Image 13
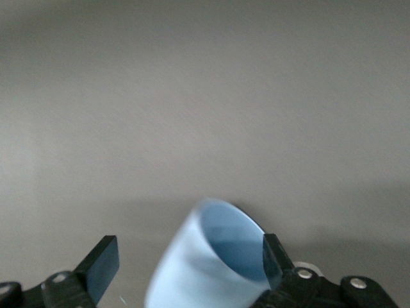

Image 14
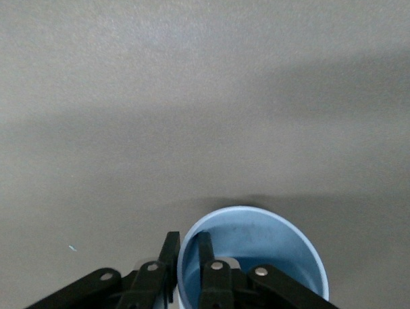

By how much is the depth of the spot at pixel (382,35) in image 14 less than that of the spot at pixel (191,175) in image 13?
115 mm.
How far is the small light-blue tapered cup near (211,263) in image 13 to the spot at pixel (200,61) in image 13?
~183 mm.
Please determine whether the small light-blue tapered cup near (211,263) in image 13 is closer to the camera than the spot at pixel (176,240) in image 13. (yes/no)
Yes.
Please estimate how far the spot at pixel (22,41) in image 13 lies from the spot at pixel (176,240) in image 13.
~351 mm.
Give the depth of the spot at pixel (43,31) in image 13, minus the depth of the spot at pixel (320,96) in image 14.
180 mm.
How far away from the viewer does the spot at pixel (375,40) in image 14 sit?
~136 mm.
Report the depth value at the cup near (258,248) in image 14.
~185 mm.
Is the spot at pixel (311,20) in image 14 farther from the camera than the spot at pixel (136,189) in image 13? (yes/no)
No.
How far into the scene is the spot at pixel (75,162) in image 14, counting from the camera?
~210 mm.
